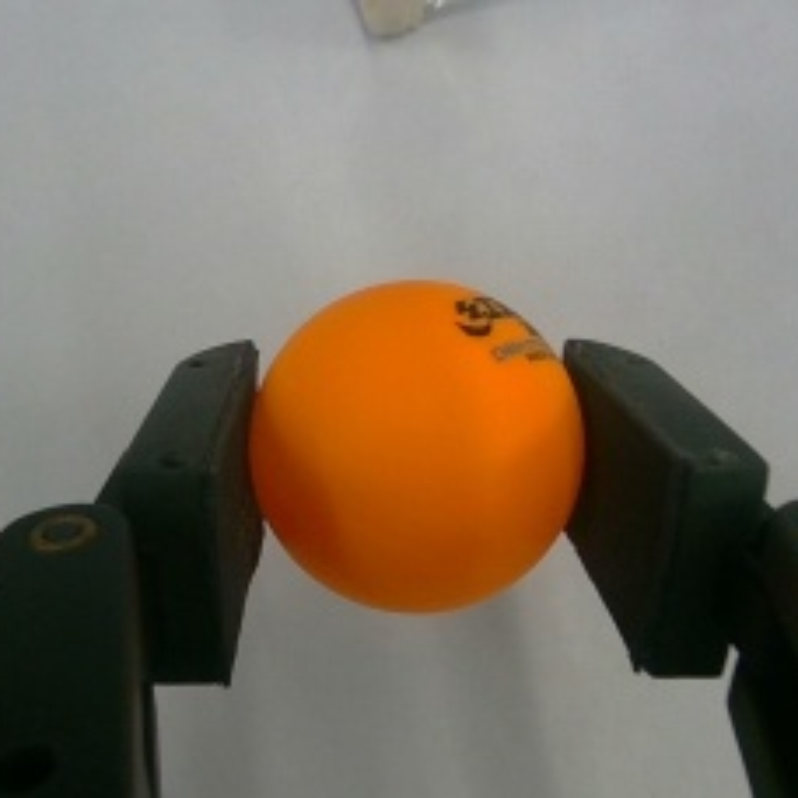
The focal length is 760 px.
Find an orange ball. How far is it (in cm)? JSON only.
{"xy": [414, 432], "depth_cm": 9.0}
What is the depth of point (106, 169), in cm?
16.4
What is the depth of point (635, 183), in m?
0.153
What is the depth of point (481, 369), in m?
0.092
